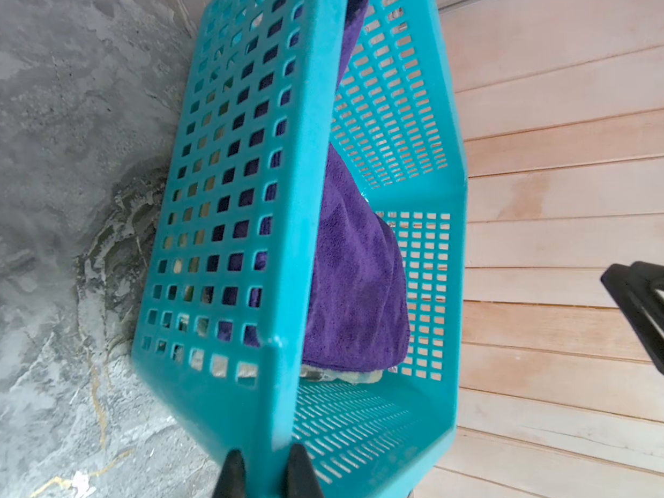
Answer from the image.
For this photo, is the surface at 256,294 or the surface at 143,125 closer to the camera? surface at 256,294
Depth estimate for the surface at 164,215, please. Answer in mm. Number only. 160
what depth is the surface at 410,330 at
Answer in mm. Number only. 365
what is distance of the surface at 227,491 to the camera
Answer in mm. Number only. 72
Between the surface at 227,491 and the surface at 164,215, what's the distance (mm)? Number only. 122
